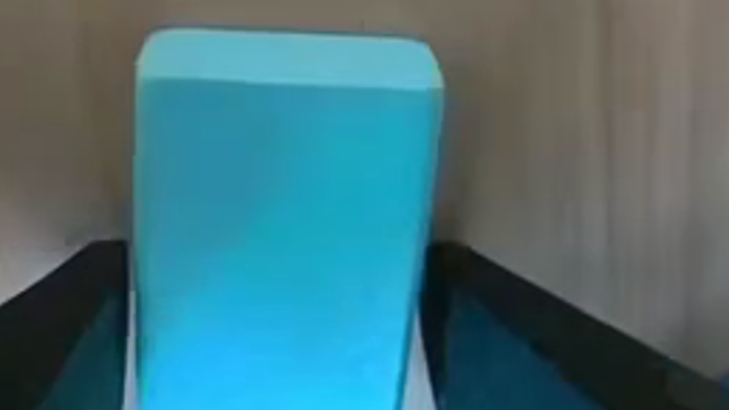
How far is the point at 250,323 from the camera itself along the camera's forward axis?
0.320 ft

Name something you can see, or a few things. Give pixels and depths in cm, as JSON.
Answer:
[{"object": "pale teal bar", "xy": [283, 318], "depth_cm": 9.7}]

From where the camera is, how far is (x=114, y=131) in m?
0.10

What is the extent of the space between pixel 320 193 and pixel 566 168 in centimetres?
3.0

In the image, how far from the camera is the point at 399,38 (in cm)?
9.6

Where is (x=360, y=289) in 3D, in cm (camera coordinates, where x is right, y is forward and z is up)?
(-0.1, 9.7, -0.9)

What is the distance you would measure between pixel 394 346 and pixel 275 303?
14 millimetres

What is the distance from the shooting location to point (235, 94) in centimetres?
8.5

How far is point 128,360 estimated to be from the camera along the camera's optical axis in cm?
10.4

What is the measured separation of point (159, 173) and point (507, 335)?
0.118ft

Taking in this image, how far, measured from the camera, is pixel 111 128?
98mm

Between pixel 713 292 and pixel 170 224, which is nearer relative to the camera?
pixel 170 224

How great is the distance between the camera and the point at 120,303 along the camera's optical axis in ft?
0.30

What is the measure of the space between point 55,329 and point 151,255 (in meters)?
0.02

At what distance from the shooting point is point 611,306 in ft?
0.38

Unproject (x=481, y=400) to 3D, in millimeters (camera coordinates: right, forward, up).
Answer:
(11, 95, -19)
